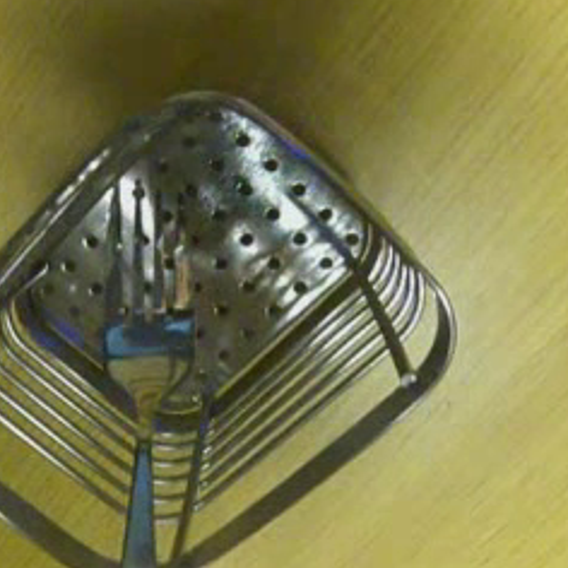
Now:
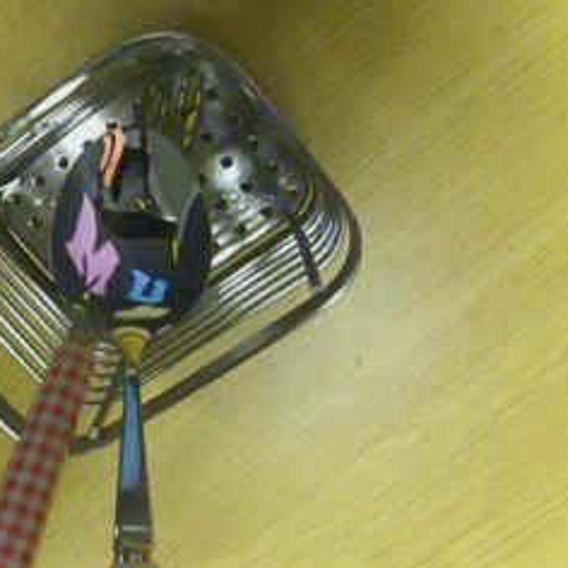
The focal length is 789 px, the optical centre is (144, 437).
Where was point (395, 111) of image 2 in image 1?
[447, 126]
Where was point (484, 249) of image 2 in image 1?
[567, 265]
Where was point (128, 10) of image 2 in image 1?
[132, 55]
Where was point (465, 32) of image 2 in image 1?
[503, 27]
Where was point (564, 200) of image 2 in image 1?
out of view
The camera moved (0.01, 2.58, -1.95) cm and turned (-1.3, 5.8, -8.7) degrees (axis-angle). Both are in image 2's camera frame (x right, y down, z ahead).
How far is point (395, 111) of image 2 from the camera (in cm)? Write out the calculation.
Match in image 1: (447, 126)
Lens distortion: too large to triangulate
Estimated depth ~ 22.1 cm
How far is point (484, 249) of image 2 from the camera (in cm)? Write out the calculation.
Match in image 1: (567, 265)
Lens distortion: too large to triangulate
Estimated depth ~ 23.8 cm
